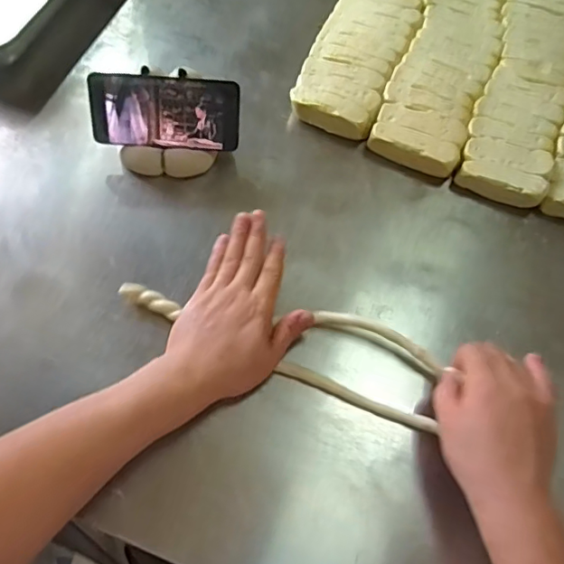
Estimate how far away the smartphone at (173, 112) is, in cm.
58.1
